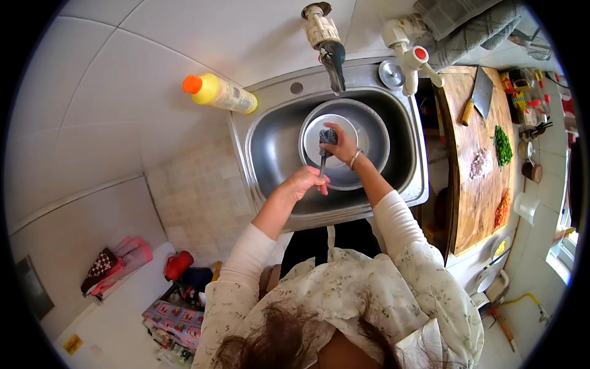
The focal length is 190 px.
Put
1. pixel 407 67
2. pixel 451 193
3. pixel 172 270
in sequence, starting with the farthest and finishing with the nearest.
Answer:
1. pixel 172 270
2. pixel 451 193
3. pixel 407 67

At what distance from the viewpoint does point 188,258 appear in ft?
4.904

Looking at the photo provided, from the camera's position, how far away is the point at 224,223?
1470mm

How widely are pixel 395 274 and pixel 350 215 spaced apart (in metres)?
0.259

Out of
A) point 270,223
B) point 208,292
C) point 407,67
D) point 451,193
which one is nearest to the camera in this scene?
point 407,67

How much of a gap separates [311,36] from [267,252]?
0.389m

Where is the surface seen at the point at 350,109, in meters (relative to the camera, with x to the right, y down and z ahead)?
(0.159, -0.214, 0.493)

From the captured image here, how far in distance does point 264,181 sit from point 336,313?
42.8 cm

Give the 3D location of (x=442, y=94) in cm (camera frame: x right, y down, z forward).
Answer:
(44.7, -27.1, 39.3)

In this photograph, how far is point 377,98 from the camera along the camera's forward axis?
417 millimetres

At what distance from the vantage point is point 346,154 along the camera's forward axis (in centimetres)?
43.8

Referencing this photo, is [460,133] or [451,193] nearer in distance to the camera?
[460,133]

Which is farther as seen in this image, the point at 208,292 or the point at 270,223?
the point at 270,223

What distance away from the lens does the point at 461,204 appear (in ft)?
1.489

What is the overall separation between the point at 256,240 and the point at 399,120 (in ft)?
1.472

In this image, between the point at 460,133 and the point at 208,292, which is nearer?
the point at 208,292

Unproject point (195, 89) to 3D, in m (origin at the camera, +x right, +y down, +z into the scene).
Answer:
(-0.144, -0.140, 0.226)

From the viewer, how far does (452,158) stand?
45.0 centimetres

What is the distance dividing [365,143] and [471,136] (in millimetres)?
382

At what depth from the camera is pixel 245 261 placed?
1.129 feet

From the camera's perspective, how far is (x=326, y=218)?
49.9 centimetres

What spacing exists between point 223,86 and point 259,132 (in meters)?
0.248

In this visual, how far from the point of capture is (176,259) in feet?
4.307
